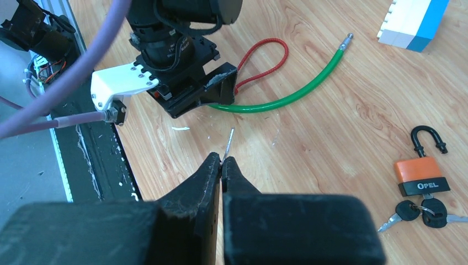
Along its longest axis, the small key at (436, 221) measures 4 cm.
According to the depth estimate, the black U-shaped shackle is 29 cm from the camera.
